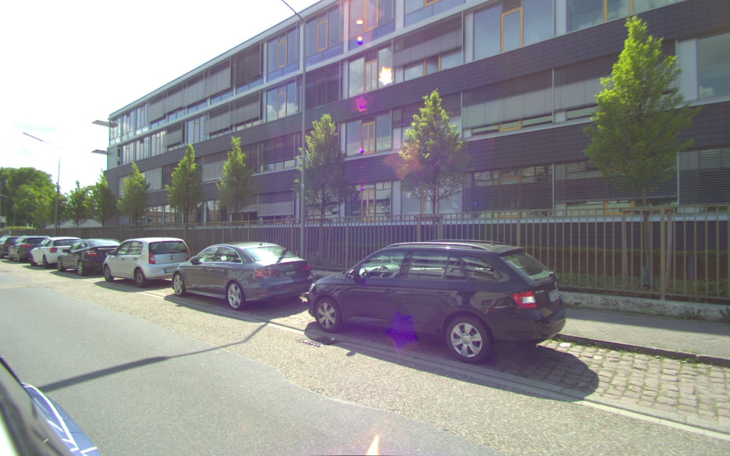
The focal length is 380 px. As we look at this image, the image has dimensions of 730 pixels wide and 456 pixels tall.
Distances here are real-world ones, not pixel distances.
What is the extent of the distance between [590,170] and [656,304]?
9.55m

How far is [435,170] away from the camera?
10.7 metres

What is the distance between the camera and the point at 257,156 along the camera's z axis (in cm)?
2849

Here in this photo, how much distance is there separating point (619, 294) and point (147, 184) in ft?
86.8

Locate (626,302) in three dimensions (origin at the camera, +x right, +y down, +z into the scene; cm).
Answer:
(494, 137, 702)

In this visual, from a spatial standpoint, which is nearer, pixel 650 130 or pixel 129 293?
pixel 650 130

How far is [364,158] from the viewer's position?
21.6 meters

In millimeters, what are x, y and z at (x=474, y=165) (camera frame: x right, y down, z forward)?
(3307, -1713, 10868)

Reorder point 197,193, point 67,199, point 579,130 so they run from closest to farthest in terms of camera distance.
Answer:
point 579,130 < point 197,193 < point 67,199

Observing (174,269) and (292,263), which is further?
(174,269)

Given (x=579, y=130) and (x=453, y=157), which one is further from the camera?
(x=579, y=130)

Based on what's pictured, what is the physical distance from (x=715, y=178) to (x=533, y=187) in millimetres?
5654

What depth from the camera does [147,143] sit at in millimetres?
40944

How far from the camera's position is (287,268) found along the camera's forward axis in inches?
322

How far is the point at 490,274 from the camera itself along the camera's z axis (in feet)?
15.4

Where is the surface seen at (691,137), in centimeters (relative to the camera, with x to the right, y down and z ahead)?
(691, -180, 788)

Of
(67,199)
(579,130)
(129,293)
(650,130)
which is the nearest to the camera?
(650,130)

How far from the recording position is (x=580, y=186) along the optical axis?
15.0m

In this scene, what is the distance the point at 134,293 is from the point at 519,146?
15099mm

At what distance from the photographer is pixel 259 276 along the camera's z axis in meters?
7.77

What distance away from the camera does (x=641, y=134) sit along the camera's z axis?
804cm

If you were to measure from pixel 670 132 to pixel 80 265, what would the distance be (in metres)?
18.9

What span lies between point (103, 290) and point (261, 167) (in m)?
19.0
